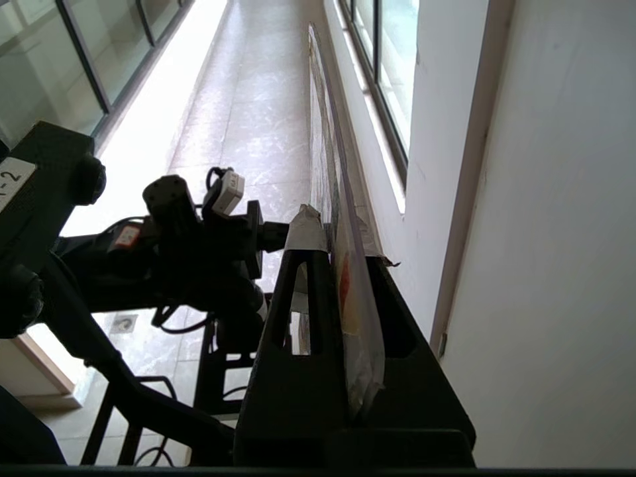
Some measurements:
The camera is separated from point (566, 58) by 49 centimeters.
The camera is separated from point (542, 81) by 54 centimeters.
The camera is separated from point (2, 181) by 12 centimeters.
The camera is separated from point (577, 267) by 51 centimeters.
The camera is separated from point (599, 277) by 47 centimeters.
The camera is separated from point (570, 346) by 54 centimeters.
